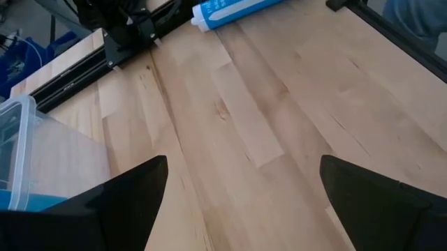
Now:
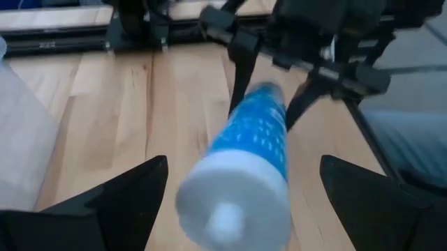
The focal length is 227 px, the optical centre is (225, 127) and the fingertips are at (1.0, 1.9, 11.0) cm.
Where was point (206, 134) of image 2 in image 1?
[223, 102]
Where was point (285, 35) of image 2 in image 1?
out of view
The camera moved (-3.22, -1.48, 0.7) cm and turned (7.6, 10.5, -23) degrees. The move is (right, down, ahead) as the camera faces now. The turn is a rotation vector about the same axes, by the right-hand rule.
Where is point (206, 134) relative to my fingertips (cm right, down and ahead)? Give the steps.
Same point in image 1: (223, 102)
Lens distortion: small
With the camera's turn undone = (223, 102) rotated by (-7.6, -10.5, 23) degrees = (186, 124)
Parallax in x = 186 − 206 = -20 px
Pixels from centre = 186 − 225 = -39 px
Depth = (focal length × move right − pixels from centre × move ahead) ÷ parallax = (227 × (-3.22) − (-39) × 0.7) ÷ (-20) = (-730.94 − (-27.3)) ÷ (-20) = -703.64 ÷ (-20) = 35.2 cm
Right of the camera = (x − centre x) × depth ÷ focal length = (206 − 225) × 35.2 ÷ 227 = -2.9 cm
Down from the camera = (y − centre y) × depth ÷ focal length = (134 − 127) × 35.2 ÷ 227 = 1.1 cm
From the fingertips = (right, down, depth) − fingertips = (-2.9, 1.1, 35.2) − (1.0, 1.9, 11.0) = (-3.9, -0.8, 24.2) cm
Would the fingertips close on that exact spot? no
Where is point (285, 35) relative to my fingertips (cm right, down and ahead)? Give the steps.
Same point in image 1: out of view, so can't triangulate
Depth ≈ 20.5 cm
Right of the camera = (x − centre x) × depth ÷ focal length = (285 − 225) × 20.5 ÷ 227 = 5.4 cm
Down from the camera = (y − centre y) × depth ÷ focal length = (35 − 127) × 20.5 ÷ 227 = -8.3 cm
From the fingertips = (right, down, depth) − fingertips = (5.4, -8.3, 20.5) − (1.0, 1.9, 11.0) = (4.4, -10.2, 9.5) cm
Would the fingertips close on that exact spot? no
